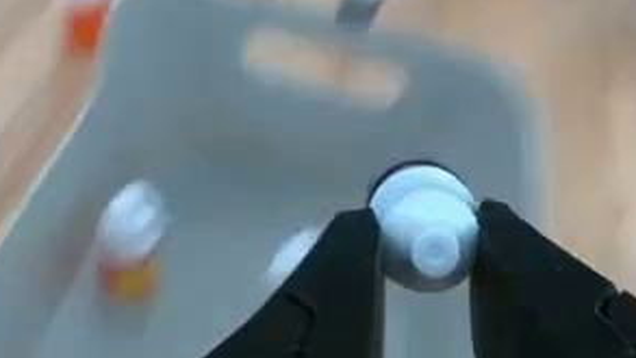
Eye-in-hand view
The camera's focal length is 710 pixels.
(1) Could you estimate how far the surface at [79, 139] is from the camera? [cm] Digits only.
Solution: 21.9
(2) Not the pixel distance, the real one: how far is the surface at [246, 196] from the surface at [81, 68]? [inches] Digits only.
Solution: 3.8
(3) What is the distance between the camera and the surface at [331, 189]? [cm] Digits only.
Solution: 27.7
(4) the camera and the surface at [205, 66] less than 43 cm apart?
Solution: yes
